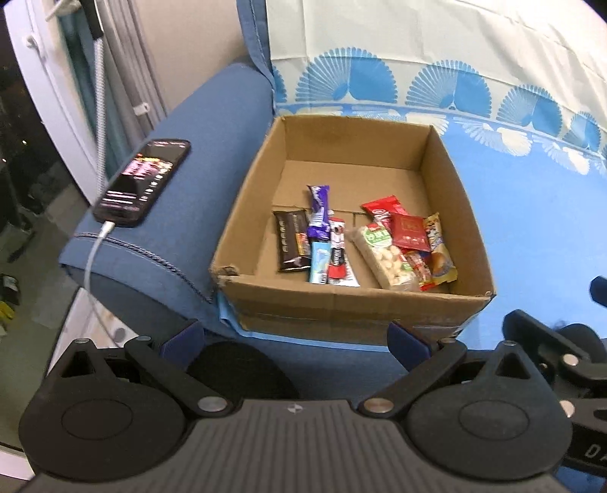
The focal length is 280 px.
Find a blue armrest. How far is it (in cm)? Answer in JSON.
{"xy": [197, 178], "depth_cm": 33.8}
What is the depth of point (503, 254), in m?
0.39
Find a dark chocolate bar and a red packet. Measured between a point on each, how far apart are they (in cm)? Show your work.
Dark chocolate bar: pixel (290, 241), depth ≈ 37.9 cm
Red packet: pixel (409, 231), depth ≈ 35.9 cm
Difference across the image ≈ 16.1 cm
Depth difference = 37.9 - 35.9 = 2.0 cm
Total distance = √(difference across the image² + depth difference²) = √(16.1² + 2.0²) = 16.2 cm
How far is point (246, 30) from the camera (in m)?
0.55
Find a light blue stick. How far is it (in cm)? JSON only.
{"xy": [319, 261], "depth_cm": 35.3}
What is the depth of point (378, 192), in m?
0.46
